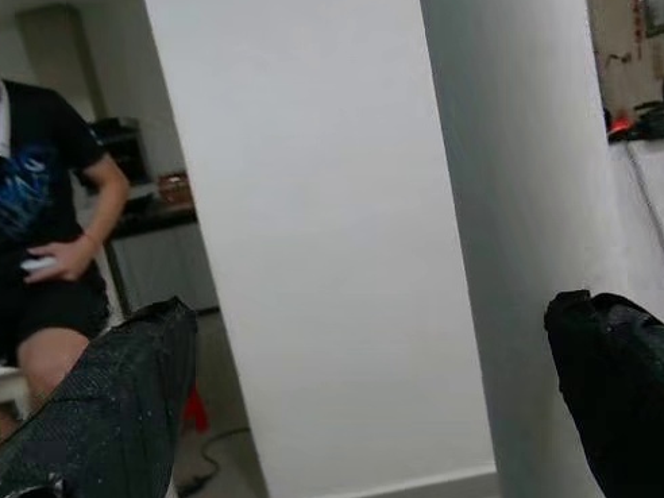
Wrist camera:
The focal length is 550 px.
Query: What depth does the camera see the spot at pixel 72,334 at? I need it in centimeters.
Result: 97.7
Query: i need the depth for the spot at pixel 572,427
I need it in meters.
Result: 0.104
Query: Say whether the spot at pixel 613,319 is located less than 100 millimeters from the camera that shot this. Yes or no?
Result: yes
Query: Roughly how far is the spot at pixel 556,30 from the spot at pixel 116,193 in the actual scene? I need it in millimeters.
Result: 1158
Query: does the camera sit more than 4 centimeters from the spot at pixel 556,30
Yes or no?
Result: yes
